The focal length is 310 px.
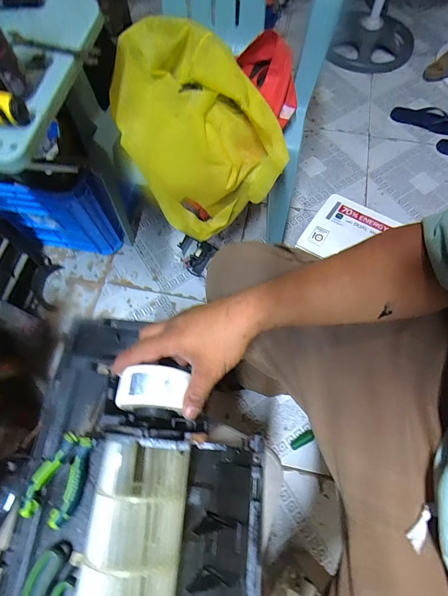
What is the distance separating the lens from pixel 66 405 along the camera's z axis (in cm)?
42.7

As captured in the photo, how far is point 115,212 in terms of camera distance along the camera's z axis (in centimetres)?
91.0

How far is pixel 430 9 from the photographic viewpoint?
4.419ft

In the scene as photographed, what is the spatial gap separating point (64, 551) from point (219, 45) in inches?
29.88

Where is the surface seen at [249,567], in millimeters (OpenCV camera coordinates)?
(23, 250, 291)

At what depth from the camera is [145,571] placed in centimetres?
28.3

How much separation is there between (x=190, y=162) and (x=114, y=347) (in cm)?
35.2

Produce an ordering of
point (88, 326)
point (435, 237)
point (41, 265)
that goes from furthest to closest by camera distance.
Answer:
point (41, 265) > point (88, 326) > point (435, 237)

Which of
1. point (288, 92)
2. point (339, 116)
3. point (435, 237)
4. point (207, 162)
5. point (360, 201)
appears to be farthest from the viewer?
point (339, 116)

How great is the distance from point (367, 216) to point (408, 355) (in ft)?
1.994

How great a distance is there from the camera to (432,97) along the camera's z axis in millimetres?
1291

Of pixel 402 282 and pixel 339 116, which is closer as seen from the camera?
pixel 402 282

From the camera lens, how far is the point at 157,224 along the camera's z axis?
3.543 feet

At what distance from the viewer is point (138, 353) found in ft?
1.148

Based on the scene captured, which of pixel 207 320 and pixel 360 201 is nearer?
pixel 207 320

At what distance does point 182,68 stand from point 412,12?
1.357 metres

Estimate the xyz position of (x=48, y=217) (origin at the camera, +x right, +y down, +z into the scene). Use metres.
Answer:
(-0.497, -0.228, 0.888)

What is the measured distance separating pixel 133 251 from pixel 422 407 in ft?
3.006

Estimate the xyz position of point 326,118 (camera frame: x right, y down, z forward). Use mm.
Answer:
(414, -726, 1266)

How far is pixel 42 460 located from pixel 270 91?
2.400ft

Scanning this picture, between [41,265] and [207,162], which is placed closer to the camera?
[207,162]

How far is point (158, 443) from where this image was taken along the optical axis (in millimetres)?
303

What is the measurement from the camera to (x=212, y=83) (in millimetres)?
566
